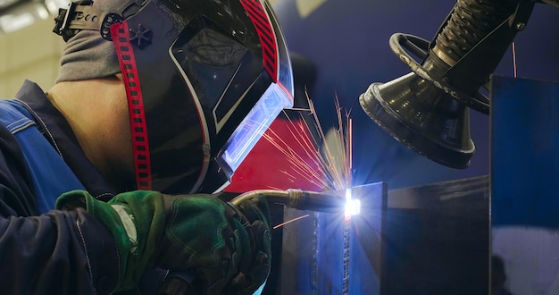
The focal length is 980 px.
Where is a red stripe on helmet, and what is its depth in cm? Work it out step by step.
Position in the image: (134, 105)
Edges: (120, 23), (146, 188)
Span in pixels = √((146 - 120)² + (188 - 23)²) = 167 px
Real span ≈ 22.4 cm
Depth = focal length × real span / span in pixels = 980 × 22.4 / 167 = 131.4 cm
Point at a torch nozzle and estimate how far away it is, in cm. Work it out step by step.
Position in the image: (298, 199)
Edges: (233, 198), (345, 203)
Span in pixels = √((345 - 233)² + (203 - 198)²) = 112 px
Real span ≈ 16.4 cm
Depth = focal length × real span / span in pixels = 980 × 16.4 / 112 = 143.5 cm
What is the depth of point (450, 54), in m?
1.310
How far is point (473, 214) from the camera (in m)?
1.471
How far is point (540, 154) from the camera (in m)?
1.176
